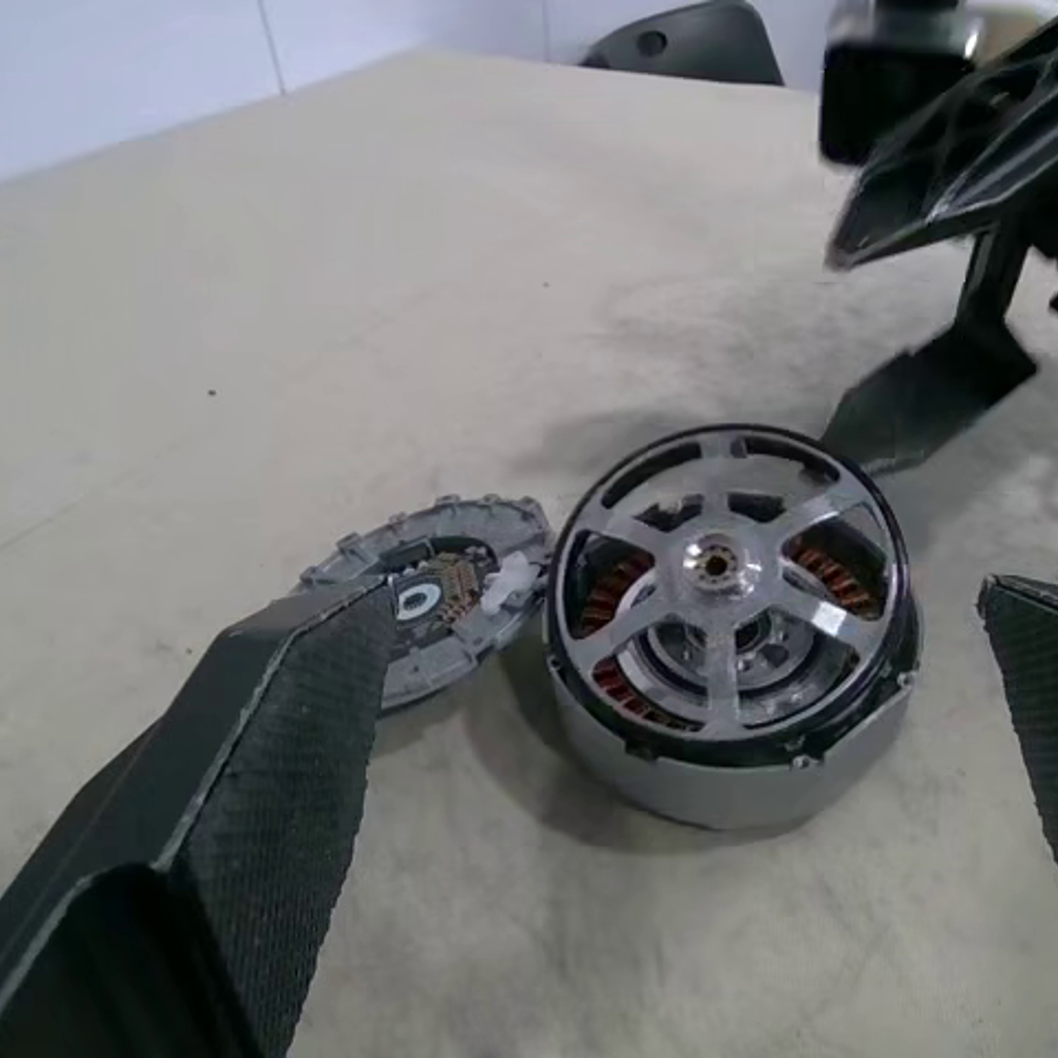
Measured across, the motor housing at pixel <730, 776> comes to eight centimetres.
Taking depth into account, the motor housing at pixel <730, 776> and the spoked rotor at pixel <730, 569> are five centimetres apart.
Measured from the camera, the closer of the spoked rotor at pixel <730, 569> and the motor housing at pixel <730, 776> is the motor housing.
